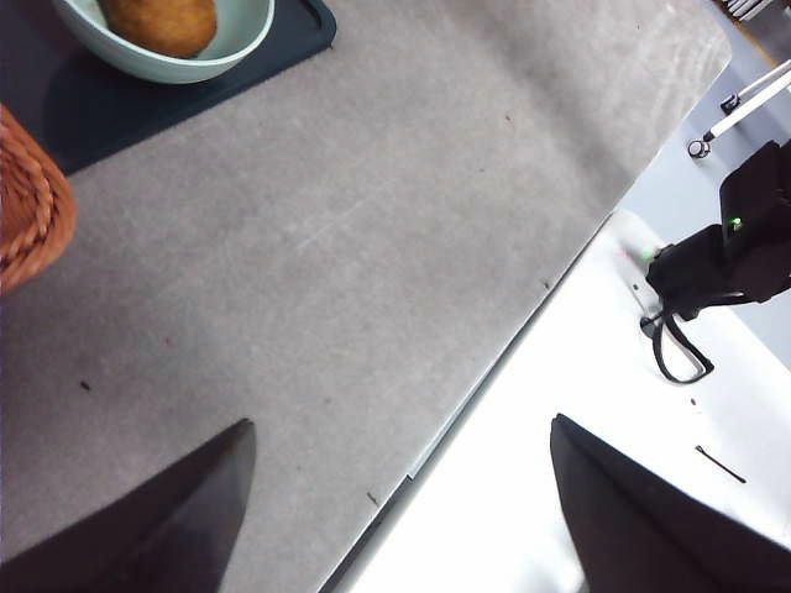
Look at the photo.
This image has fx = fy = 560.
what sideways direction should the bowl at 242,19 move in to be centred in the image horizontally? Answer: right
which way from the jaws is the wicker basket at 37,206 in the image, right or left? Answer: left
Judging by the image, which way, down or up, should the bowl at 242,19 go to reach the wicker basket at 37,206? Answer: down
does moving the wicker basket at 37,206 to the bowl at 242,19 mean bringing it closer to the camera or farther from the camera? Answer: farther
